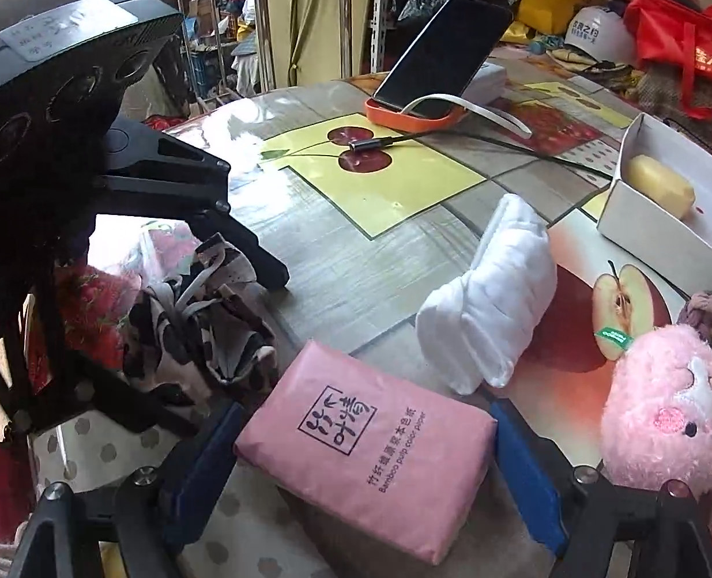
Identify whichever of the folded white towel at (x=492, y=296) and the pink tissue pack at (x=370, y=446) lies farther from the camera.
folded white towel
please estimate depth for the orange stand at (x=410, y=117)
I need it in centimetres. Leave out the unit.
25.4
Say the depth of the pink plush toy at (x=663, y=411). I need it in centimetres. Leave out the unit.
7.5
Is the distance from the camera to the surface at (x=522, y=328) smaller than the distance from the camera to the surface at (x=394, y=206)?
Yep
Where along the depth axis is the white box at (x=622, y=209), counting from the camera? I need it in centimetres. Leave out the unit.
16.2
